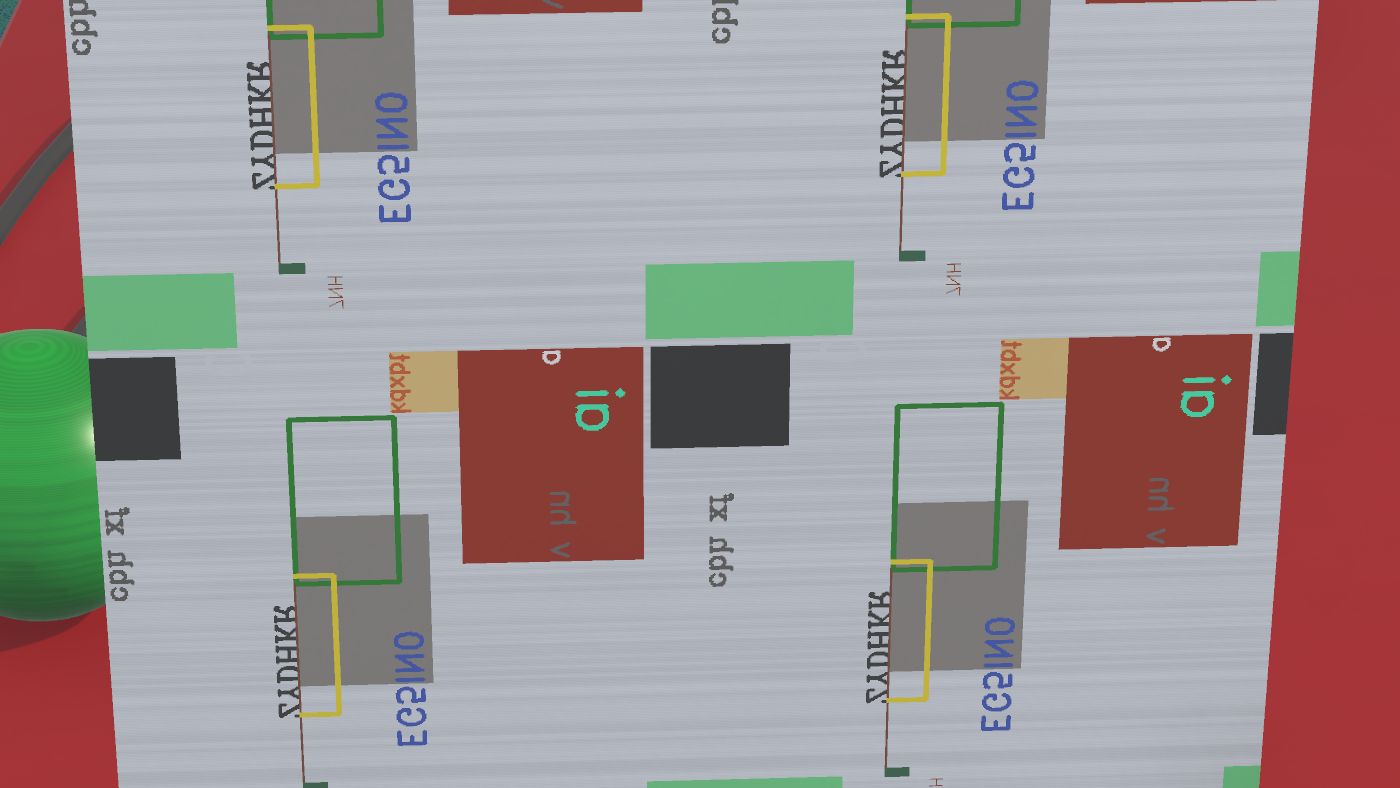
(1) Depth estimate for the point at (x=51, y=397), please.
1. 1.00 metres
2. 0.56 metres
3. 1.78 metres
4. 0.32 metres
Solution: 1
(2) Tell me the distance between the camera and the point at (x=1146, y=699).
1. 0.42 metres
2. 0.12 metres
3. 0.79 metres
4. 0.22 metres
Solution: 3
(3) Please determine how far apart the point at (x=260, y=326) and the point at (x=51, y=397) are.
1. 0.15 metres
2. 0.27 metres
Solution: 2
(4) Give the depth of the point at (x=260, y=326) relative to the camera.
1. 0.74 metres
2. 0.42 metres
Solution: 1
